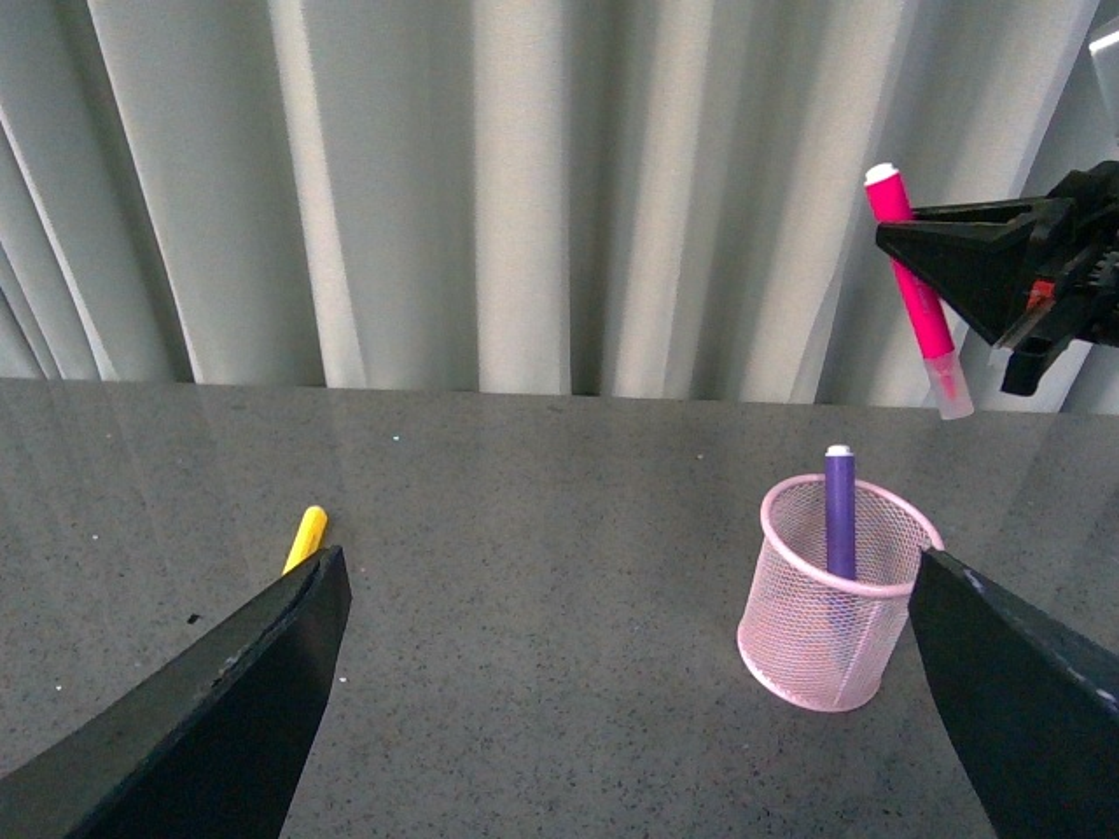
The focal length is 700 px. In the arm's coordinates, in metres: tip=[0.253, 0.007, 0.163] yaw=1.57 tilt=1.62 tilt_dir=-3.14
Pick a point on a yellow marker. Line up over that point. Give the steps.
Yellow marker: at (312, 525)
Going straight down, the gripper lands: below the image
Error right in the image ≈ -0.168 m
Error up in the image ≈ 0.304 m
Image right, in the arm's axes = (cos(yaw), sin(yaw)) = (cos(1.57), sin(1.57)) = (0.001, 1.000)
Image up, in the arm's axes = (-sin(yaw), cos(yaw)) = (-1.000, 0.001)
Move = error right × image right + error up × image up = -0.168 × (0.001, 1.000) + 0.304 × (-1.000, 0.001) = (-0.304, -0.168) m
Goal = tip + move = (0.253, 0.007) + (-0.304, -0.168) = (-0.051, -0.161) m
Distance to move = √((-0.304)² + (-0.168)²) = 0.347 m
Lined up before the move (within 0.02 m)? 0.347 ≥ 0.02, so no
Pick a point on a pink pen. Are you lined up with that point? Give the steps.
Pink pen: at (883, 184)
Going straight down, the gripper lands: below the image
Error right in the image ≈ 0.132 m
Error up in the image ≈ 0.237 m
Image right, in the arm's axes = (cos(yaw), sin(yaw)) = (cos(1.57), sin(1.57)) = (0.001, 1.000)
Image up, in the arm's axes = (-sin(yaw), cos(yaw)) = (-1.000, 0.001)
Move = error right × image right + error up × image up = 0.132 × (0.001, 1.000) + 0.237 × (-1.000, 0.001) = (-0.237, 0.132) m
Goal = tip + move = (0.253, 0.007) + (-0.237, 0.132) = (0.016, 0.139) m
Distance to move = √((-0.237)² + 0.132²) = 0.271 m
Lined up (within 0.02 m)? 0.271 ≥ 0.02, so no
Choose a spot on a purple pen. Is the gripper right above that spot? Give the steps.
Purple pen: at (841, 458)
Going straight down, the gripper lands: below the image
Error right in the image ≈ 0.144 m
Error up in the image ≈ 0.239 m
Image right, in the arm's axes = (cos(yaw), sin(yaw)) = (cos(1.57), sin(1.57)) = (0.001, 1.000)
Image up, in the arm's axes = (-sin(yaw), cos(yaw)) = (-1.000, 0.001)
Move = error right × image right + error up × image up = 0.144 × (0.001, 1.000) + 0.239 × (-1.000, 0.001) = (-0.239, 0.144) m
Goal = tip + move = (0.253, 0.007) + (-0.239, 0.144) = (0.014, 0.151) m
Distance to move = √((-0.239)² + 0.144²) = 0.279 m
Lined up (within 0.02 m)? 0.279 ≥ 0.02, so no
